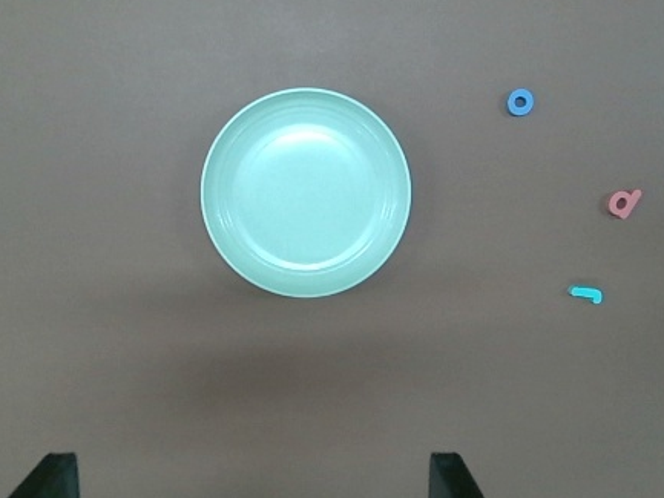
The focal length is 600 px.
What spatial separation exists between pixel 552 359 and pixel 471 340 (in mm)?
89

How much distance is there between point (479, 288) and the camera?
61.6cm

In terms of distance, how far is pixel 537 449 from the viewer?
2.135ft

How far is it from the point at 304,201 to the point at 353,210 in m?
0.049

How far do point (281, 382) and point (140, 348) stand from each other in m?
0.149

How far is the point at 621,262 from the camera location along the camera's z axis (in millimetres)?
623

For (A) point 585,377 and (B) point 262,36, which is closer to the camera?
(B) point 262,36

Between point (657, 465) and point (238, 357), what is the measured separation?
46.7 centimetres

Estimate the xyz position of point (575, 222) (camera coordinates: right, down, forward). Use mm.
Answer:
(244, -26, 612)

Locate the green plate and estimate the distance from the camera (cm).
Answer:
(307,192), 57.9 cm

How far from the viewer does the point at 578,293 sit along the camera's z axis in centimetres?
62.2

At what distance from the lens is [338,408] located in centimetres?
62.5

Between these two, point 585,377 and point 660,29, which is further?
point 585,377

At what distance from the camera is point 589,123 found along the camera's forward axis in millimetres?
596

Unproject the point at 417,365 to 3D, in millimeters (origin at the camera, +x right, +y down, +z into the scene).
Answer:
(88, 121, 624)

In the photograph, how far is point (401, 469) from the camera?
2.108 ft

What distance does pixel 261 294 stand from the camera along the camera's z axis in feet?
1.963
